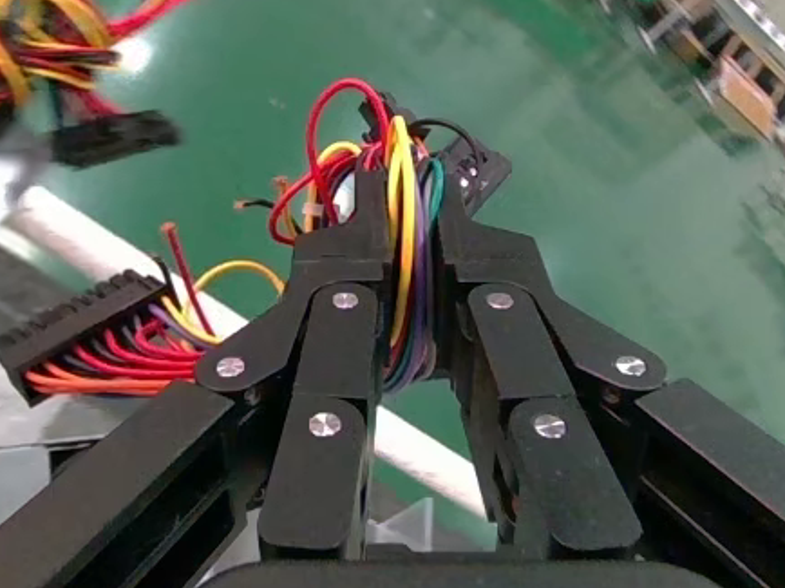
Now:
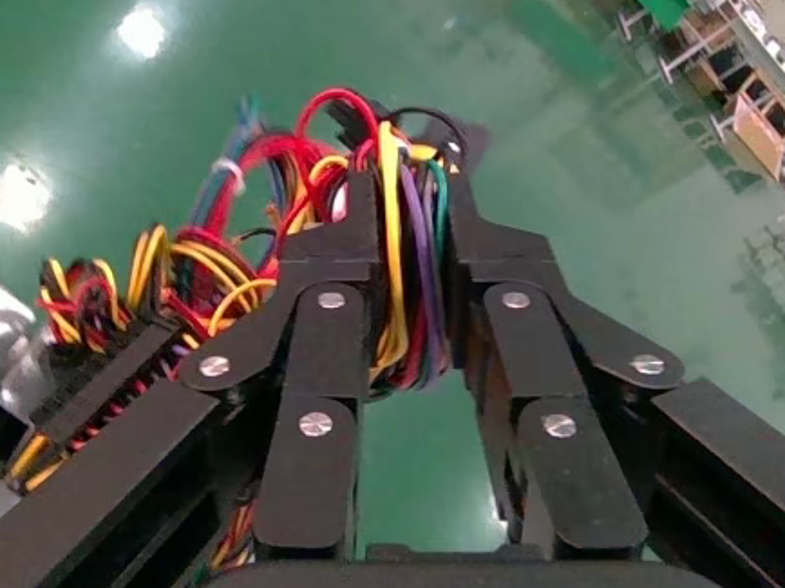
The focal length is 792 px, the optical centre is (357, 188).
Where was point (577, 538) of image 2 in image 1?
on the gripper
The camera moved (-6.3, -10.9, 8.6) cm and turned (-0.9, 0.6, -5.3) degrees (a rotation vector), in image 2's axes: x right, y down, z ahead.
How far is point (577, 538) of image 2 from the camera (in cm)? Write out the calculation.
In image 1: it moves with the camera, so can't triangulate
Depth by eye: about 7.3 cm
